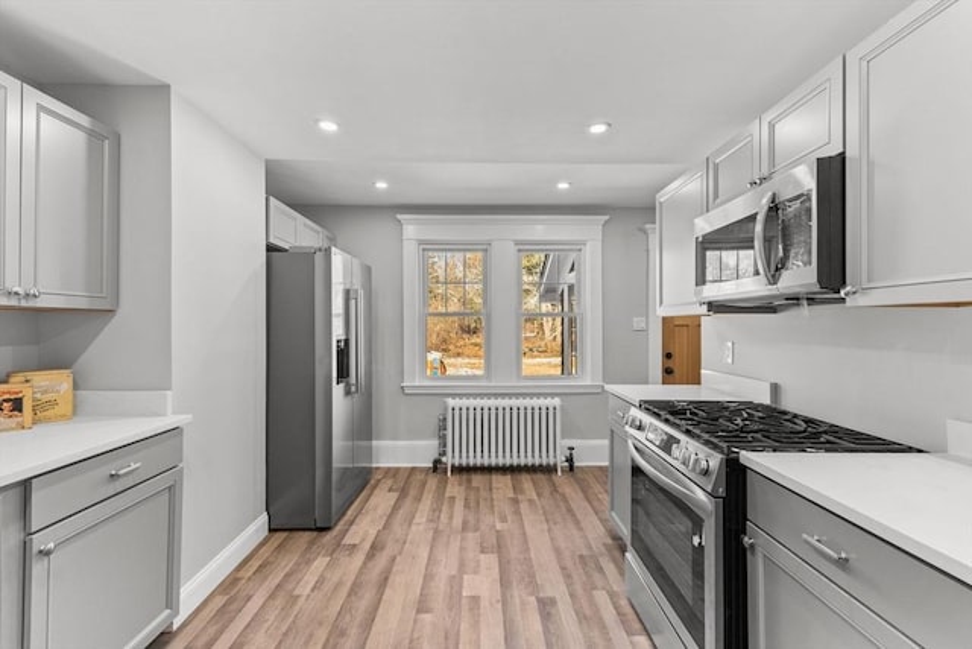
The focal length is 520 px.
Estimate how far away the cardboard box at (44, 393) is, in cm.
206.8
